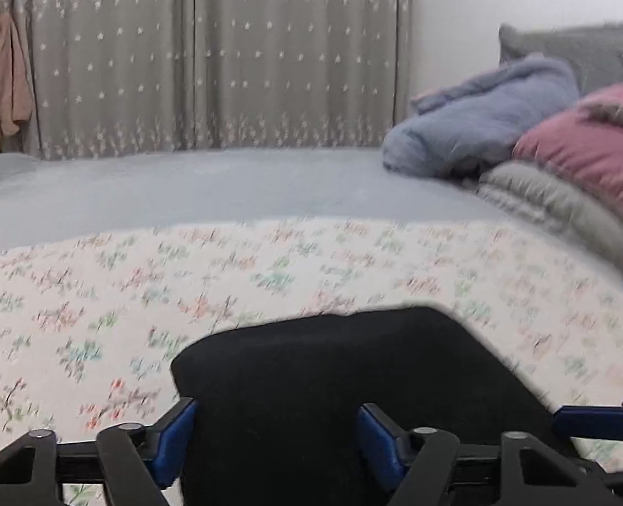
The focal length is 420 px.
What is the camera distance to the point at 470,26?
1.732m

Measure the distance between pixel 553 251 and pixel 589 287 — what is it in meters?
0.123

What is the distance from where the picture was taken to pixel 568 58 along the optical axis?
1.125 meters

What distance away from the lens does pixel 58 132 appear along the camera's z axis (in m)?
1.875

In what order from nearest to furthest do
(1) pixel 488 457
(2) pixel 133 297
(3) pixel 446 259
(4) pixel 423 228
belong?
1. (1) pixel 488 457
2. (2) pixel 133 297
3. (3) pixel 446 259
4. (4) pixel 423 228

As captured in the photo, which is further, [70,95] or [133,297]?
[70,95]

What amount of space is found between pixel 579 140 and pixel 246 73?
181.3 cm

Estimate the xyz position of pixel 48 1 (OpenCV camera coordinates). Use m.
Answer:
(-1.348, -1.438, 1.581)

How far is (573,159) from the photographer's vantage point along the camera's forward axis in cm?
63.8

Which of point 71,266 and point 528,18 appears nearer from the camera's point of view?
point 71,266

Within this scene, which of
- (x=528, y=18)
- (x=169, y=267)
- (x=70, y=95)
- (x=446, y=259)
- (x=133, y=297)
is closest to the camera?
(x=133, y=297)

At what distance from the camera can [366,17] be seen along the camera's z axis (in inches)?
82.36

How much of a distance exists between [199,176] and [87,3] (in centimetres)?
168.8

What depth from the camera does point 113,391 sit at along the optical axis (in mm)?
254

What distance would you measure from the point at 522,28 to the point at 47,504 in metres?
1.976

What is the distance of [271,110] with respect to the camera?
7.148 feet

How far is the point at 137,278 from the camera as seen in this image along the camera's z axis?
16.37 inches

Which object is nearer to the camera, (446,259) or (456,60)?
(446,259)

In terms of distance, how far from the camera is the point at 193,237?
0.527 metres

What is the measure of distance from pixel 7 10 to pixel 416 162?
2.215 meters

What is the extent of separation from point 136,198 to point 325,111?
1746 millimetres

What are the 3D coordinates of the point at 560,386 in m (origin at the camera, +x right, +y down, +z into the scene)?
(0.210, 0.101, 0.283)

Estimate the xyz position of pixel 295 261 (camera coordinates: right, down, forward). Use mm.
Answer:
(-19, 9, 474)
